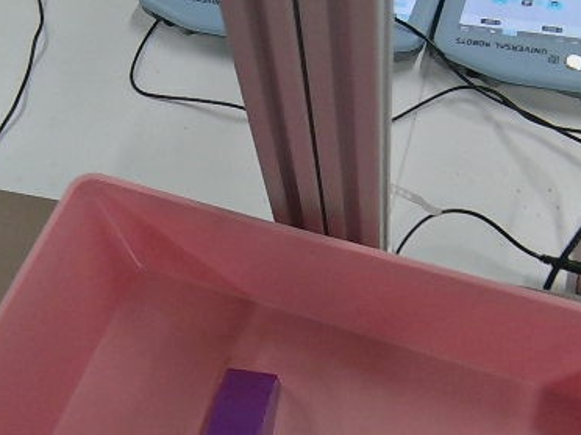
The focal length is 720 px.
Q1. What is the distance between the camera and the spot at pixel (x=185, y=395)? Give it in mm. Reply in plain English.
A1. The camera is 442 millimeters from the spot at pixel (x=185, y=395).

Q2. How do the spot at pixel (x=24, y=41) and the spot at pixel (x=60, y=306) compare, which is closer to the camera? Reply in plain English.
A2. The spot at pixel (x=60, y=306).

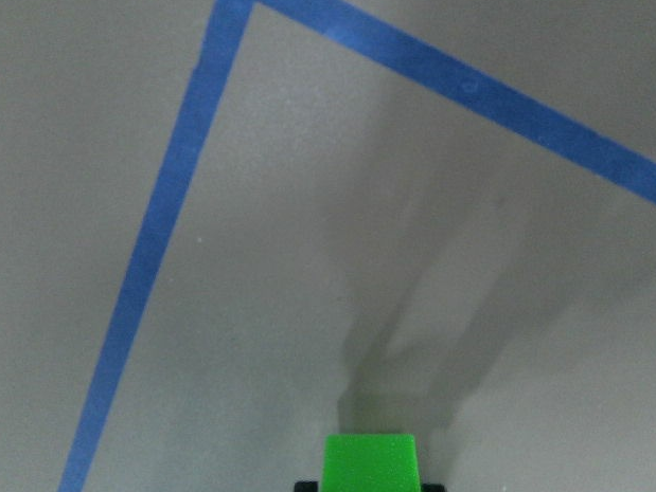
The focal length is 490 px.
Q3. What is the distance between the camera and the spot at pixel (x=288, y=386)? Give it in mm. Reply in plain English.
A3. The camera is 185 millimeters from the spot at pixel (x=288, y=386).

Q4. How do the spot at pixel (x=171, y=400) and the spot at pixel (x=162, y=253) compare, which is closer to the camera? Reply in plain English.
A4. The spot at pixel (x=162, y=253).

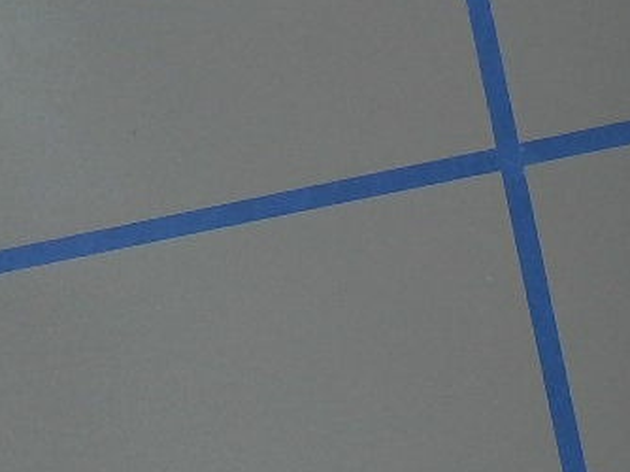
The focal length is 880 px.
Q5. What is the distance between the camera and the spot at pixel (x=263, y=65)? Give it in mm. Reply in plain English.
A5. The camera is 385 millimeters from the spot at pixel (x=263, y=65).

